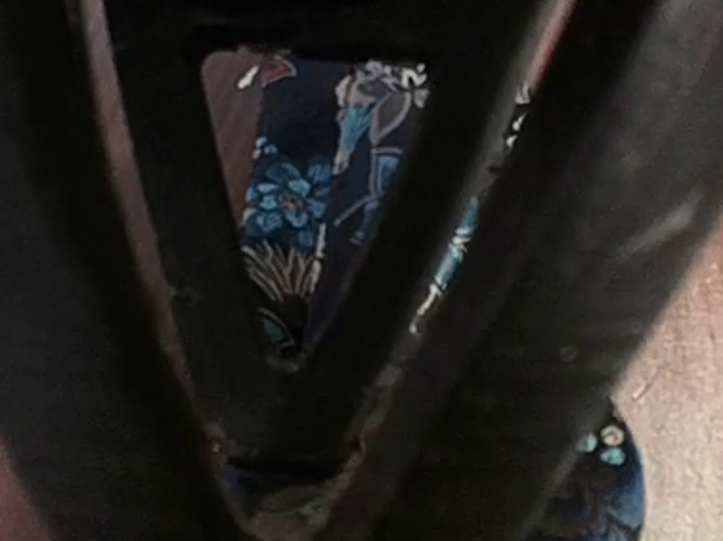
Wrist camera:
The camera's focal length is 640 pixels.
How much approach distance remains between the fingertips and the blue patterned fabric near (316, 211)?
That'd be 53 mm.

To center the blue patterned fabric near (316, 211) on the gripper's axis, what sideways and vertical motion is required?
19 mm left and 26 mm up in the gripper's own frame.

